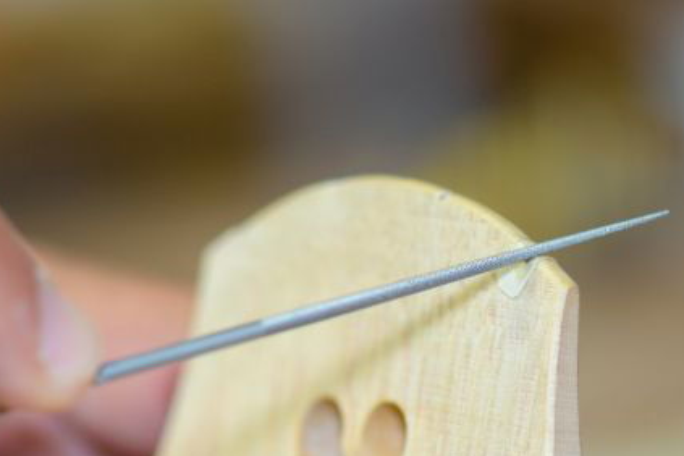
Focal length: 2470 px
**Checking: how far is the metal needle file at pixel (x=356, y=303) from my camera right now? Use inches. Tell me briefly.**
It's roughly 10.2 inches from the lens.

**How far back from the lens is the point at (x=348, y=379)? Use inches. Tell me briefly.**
That's 10.6 inches.

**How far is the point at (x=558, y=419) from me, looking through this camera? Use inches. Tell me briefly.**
The camera is 9.5 inches from the point at (x=558, y=419).

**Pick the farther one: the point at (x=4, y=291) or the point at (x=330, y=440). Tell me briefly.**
The point at (x=330, y=440) is the more distant one.

